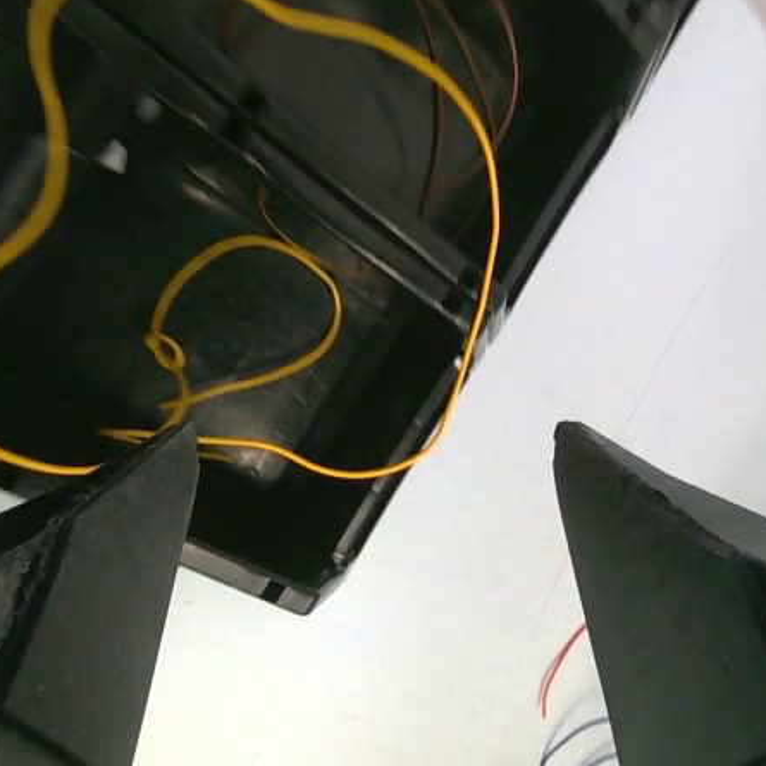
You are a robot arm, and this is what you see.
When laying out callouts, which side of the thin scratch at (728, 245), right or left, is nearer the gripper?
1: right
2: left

2

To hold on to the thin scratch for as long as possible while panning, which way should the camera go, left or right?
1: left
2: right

2

